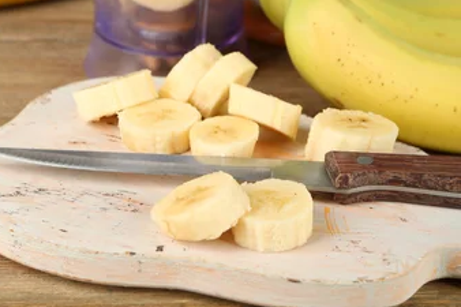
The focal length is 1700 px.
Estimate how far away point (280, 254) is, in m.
0.595
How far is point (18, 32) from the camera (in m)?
0.805
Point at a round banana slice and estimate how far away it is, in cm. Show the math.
Position in the image: (202, 208)
Opposite edges: (154, 221), (246, 194)
Span in the image = sqrt((246 - 154)**2 + (221 - 194)**2) = 96 px
True span ~ 3.3 cm
Depth = focal length * true span / span in the image = 1700 * 3.3 / 96 = 58.4 cm
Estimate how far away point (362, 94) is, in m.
0.673
